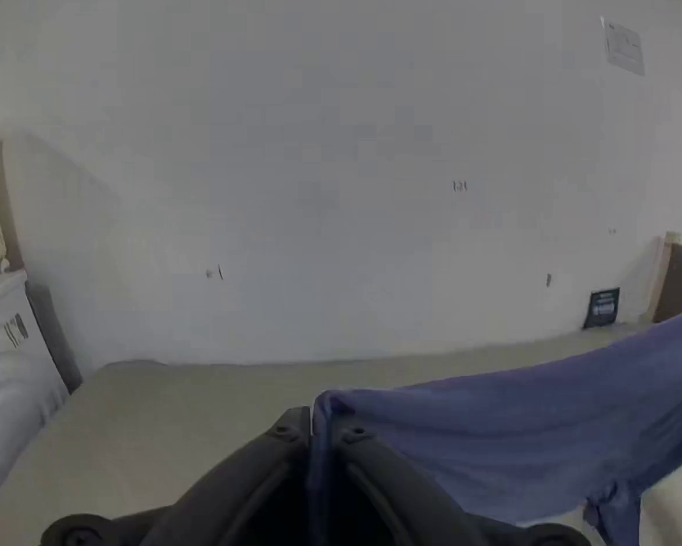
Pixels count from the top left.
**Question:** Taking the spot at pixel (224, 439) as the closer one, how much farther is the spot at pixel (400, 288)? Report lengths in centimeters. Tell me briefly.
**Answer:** 24.5 centimeters behind.

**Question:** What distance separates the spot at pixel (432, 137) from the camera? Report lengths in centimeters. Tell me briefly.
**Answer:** Estimated at 75.5 centimeters.

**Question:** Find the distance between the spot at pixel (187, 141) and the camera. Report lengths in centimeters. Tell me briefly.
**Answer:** Approximately 71.1 centimeters.

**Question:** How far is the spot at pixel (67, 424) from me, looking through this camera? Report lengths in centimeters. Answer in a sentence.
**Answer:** The camera is 59.4 centimeters from the spot at pixel (67, 424).

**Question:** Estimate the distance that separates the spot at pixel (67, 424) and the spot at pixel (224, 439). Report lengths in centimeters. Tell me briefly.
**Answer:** 45.2 centimeters

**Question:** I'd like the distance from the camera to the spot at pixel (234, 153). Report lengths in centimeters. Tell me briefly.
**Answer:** 73.3 centimeters.

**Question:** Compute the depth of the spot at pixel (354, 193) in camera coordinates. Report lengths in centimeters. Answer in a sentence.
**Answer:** It's roughly 79.0 centimeters from the lens.

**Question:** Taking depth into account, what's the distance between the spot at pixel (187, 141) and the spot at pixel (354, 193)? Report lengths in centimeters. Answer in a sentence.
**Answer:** It comes to 43.7 centimeters.

